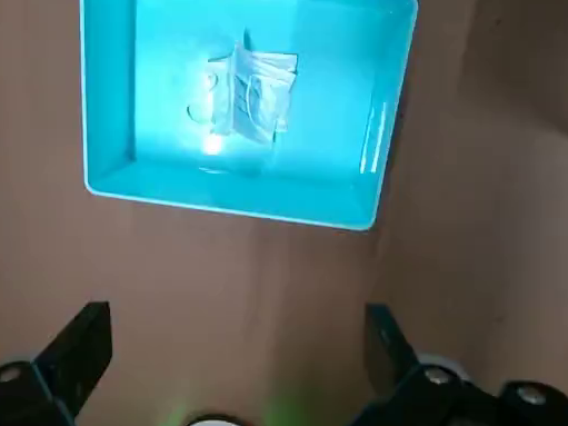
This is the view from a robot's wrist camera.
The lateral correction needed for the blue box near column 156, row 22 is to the left.
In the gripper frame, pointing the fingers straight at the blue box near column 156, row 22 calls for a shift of 12.4cm to the left and 17.9cm up.
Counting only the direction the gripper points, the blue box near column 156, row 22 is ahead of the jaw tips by 37.4cm.
